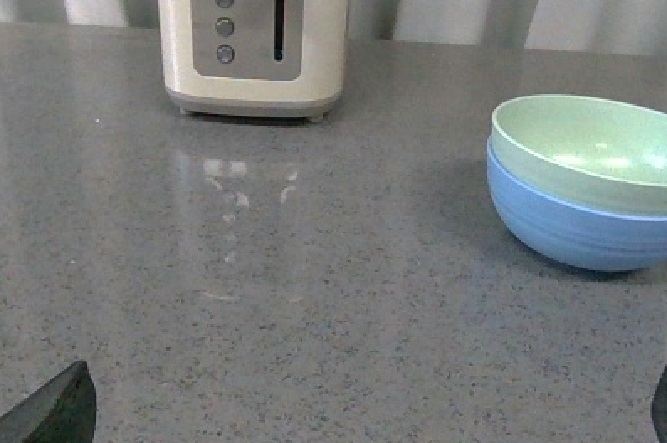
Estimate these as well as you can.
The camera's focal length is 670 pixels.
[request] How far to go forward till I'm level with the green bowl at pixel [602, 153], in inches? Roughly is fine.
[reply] 13 inches.
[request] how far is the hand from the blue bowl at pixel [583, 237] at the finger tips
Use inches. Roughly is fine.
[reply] 11 inches.
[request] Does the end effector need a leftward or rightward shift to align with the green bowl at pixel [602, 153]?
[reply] Right.
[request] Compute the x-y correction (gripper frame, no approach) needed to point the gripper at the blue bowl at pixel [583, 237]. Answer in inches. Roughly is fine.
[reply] Right 5 inches, down 4 inches.
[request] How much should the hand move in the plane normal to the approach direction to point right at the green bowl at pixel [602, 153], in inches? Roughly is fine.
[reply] Right 7 inches, down 4 inches.
